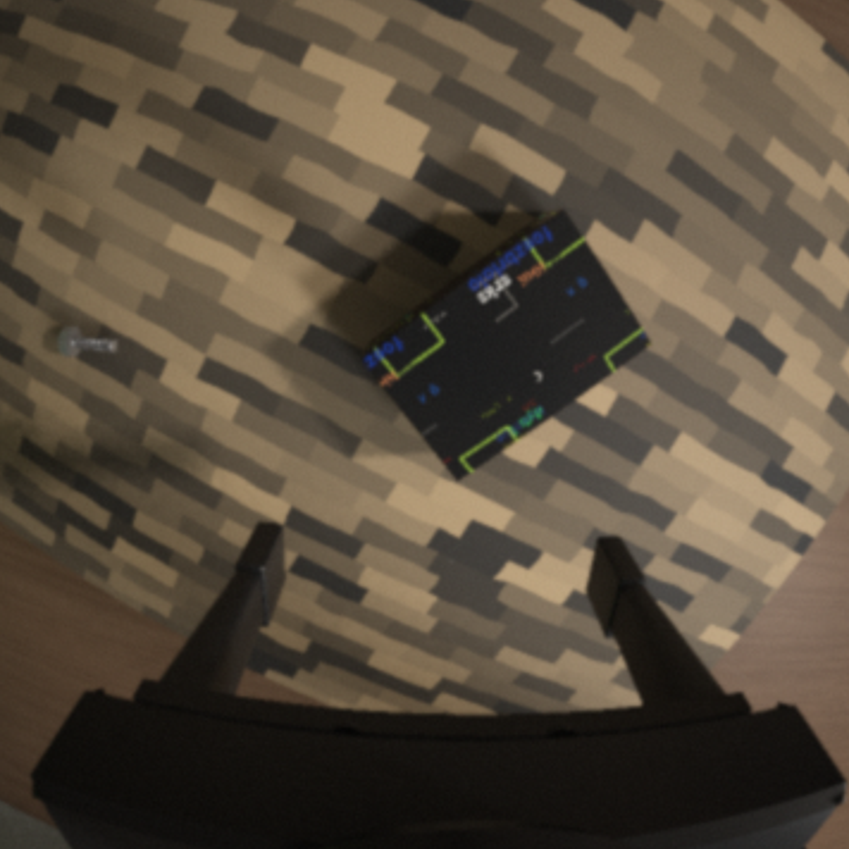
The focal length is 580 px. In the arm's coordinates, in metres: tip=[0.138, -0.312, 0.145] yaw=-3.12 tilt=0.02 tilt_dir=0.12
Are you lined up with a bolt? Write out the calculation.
Bolt: pixel (77, 342)
Spot straight below the gripper: (437, 455)
Offset right in the picture ~ -0.168 m
Offset up in the picture ~ 0.032 m
Picture right, in the arm's axes = (cos(yaw), sin(yaw)) = (cos(-3.12), sin(-3.12)) = (-1.000, -0.022)
Picture up, in the arm's axes = (-sin(yaw), cos(yaw)) = (0.022, -1.000)
Move = offset right * picture right + offset up * picture up = -0.168 * (-1.000, -0.022) + 0.032 * (0.022, -1.000) = (0.169, -0.028) m
Target = tip + move = (0.138, -0.312) + (0.169, -0.028) = (0.307, -0.340) m
Length of the move = sqrt(0.169**2 + (-0.028)**2) = 0.171 m
Lined up (within 0.02 m)? 0.171 >= 0.02, so no
